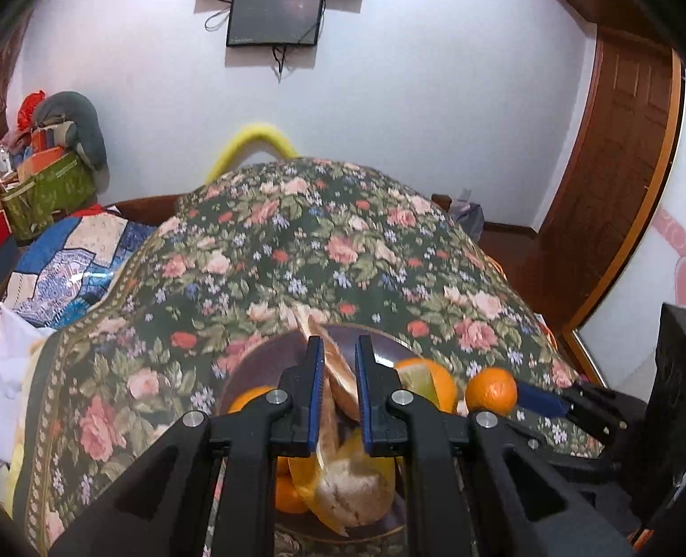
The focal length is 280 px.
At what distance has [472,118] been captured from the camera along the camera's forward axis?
124.8 cm

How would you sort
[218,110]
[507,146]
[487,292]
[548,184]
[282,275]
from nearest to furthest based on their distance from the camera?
[282,275] < [487,292] < [218,110] < [507,146] < [548,184]

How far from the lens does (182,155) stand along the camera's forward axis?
1.11 m

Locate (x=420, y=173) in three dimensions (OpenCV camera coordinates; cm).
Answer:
(44.7, -60.2, 146.0)

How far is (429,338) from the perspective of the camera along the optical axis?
289mm

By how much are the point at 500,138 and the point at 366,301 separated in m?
1.67

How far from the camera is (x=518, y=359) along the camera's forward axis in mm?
274

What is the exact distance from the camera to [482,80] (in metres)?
1.08

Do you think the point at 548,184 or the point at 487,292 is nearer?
the point at 487,292

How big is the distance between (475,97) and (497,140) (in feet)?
1.10

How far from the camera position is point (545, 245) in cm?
173.7

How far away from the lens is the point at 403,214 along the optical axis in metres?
0.50

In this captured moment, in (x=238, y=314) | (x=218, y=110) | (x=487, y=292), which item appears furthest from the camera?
(x=218, y=110)

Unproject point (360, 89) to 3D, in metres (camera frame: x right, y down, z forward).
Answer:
(0.085, -0.902, 1.086)

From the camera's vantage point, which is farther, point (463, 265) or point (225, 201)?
point (225, 201)

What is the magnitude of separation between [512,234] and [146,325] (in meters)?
2.34

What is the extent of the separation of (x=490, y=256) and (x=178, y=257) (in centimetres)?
171.6

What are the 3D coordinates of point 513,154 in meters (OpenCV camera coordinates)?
(1.143, -0.823, 1.439)

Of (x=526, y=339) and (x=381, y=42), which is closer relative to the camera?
(x=526, y=339)

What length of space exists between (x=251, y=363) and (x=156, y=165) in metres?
1.41

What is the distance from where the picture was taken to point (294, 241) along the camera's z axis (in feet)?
1.30

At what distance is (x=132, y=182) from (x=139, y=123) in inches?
13.41

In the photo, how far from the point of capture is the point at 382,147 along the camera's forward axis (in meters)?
1.32
